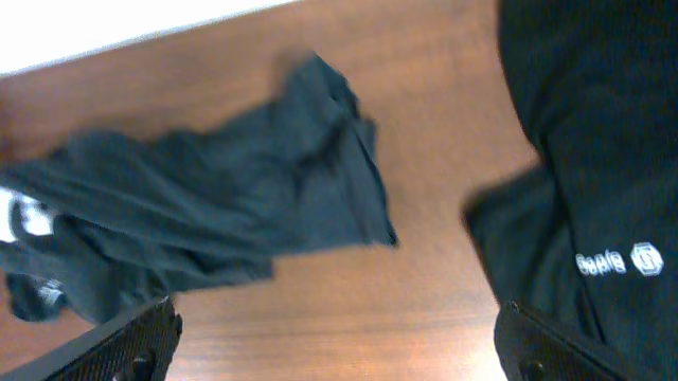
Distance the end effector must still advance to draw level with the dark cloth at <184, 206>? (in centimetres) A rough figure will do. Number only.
27

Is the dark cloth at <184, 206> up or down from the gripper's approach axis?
down

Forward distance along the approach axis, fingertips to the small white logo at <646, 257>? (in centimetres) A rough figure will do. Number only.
19

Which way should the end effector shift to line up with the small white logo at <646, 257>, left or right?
right

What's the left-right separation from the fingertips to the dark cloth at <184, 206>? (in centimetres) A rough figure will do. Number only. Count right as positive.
-17

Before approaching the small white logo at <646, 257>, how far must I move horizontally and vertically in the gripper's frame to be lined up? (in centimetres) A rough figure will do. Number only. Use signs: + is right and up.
29, -12

